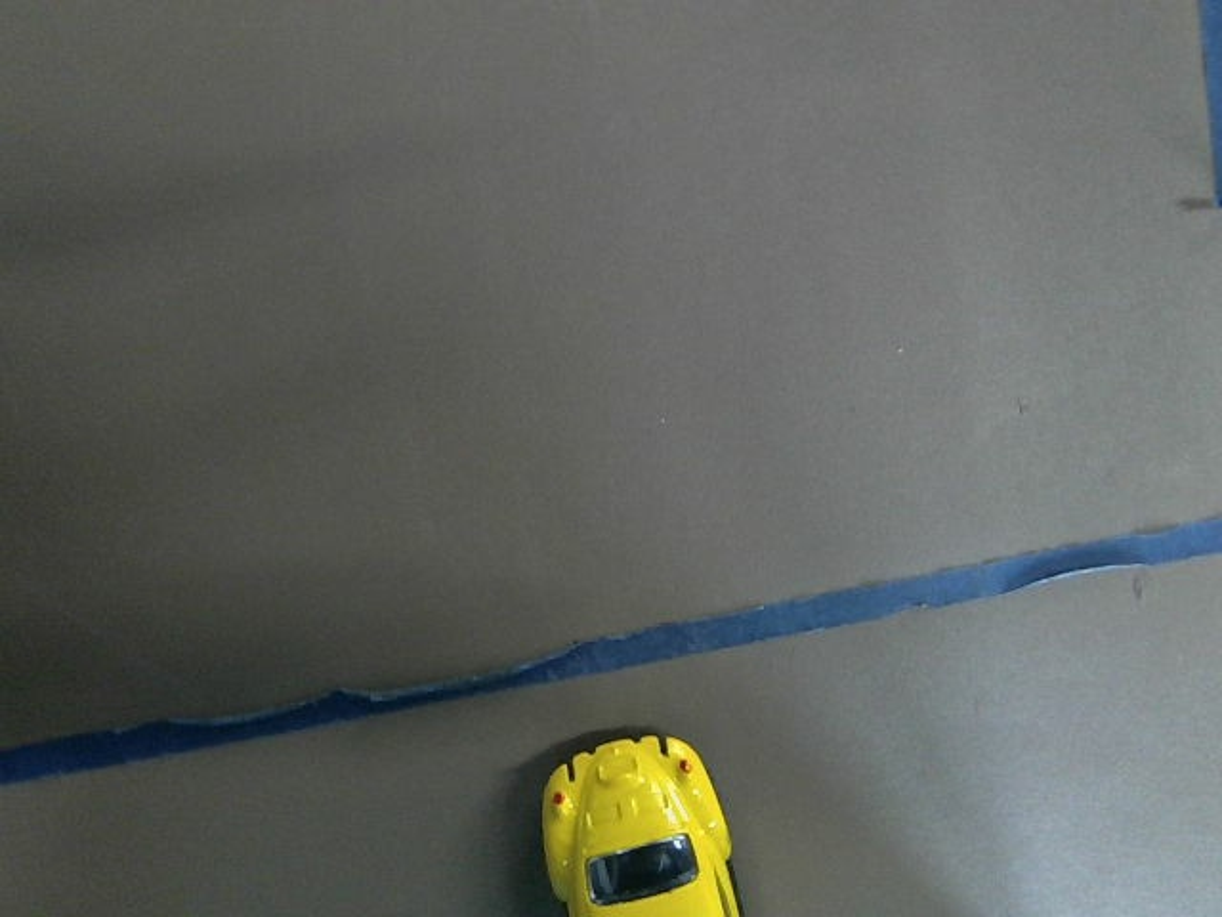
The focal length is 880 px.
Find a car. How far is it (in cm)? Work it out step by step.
Location: (634, 820)
Opposite edges: (543, 826), (726, 826)
Apparent span = 726 − 543 = 183 px
Real span ≈ 4.6 cm
Distance = focal length × real span / apparent span = 880 × 4.6 / 183 = 22.1 cm
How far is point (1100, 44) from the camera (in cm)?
22.2
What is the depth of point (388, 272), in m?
0.218
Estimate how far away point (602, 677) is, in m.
0.235
